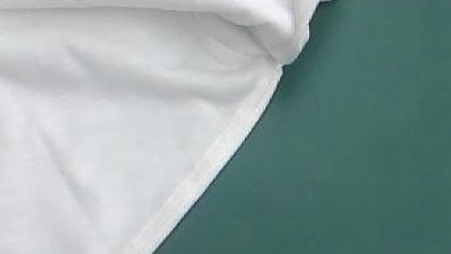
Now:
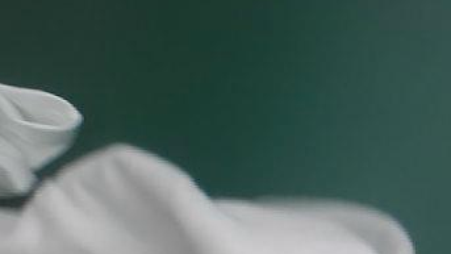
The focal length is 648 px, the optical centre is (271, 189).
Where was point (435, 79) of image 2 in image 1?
out of view
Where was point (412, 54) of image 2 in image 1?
out of view
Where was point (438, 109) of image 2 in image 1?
out of view
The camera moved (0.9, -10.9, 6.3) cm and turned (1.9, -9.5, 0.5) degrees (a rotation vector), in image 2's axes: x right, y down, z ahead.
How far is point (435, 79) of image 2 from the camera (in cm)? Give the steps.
Same point in image 1: out of view, so can't triangulate
Depth by eye ≈ 28.0 cm
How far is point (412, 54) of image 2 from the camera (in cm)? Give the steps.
Same point in image 1: out of view, so can't triangulate
Depth by eye ≈ 28.3 cm
